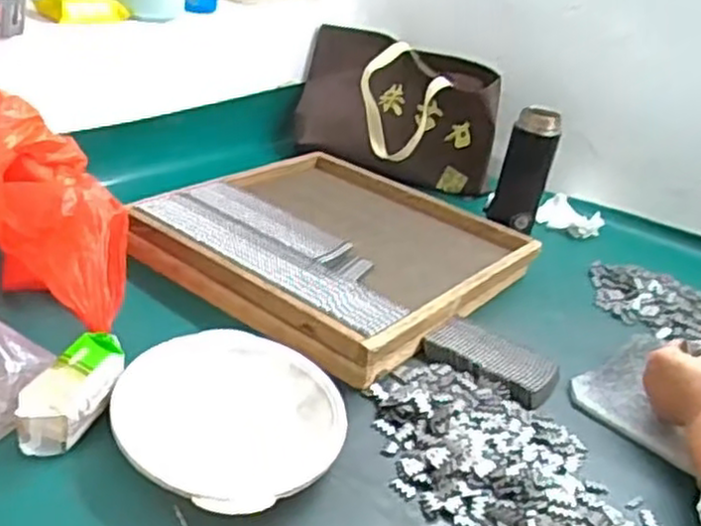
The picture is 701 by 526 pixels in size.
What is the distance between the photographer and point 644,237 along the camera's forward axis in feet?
3.82

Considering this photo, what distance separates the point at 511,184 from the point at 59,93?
2.040 feet

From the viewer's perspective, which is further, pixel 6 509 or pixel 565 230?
pixel 565 230

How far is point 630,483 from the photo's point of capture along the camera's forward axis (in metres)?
0.70

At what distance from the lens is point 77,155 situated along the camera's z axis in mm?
816

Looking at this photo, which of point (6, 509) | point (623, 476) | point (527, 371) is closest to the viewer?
point (6, 509)

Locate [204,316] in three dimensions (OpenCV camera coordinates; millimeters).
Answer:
(-164, 60, 847)

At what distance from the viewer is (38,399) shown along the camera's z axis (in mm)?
594

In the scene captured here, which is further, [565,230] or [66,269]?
[565,230]

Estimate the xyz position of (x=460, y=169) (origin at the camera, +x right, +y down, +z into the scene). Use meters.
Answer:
(0.179, -0.153, 1.252)

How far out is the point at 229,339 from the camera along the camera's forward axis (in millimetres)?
751

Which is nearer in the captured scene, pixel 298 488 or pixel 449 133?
pixel 298 488

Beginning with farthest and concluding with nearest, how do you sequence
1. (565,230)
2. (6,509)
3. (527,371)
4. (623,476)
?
(565,230)
(527,371)
(623,476)
(6,509)

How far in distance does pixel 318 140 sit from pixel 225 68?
0.622ft

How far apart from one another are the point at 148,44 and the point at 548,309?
0.66m

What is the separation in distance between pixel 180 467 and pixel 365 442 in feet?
0.60

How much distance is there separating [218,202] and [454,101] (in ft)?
1.50

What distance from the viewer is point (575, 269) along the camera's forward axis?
1087 mm

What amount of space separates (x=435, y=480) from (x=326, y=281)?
0.868ft

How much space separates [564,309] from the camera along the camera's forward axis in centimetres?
98.0

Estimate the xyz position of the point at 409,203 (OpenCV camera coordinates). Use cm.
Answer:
(8.5, -8.5, 110.3)

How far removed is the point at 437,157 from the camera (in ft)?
4.13

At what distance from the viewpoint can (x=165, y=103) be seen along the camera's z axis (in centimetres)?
113.2
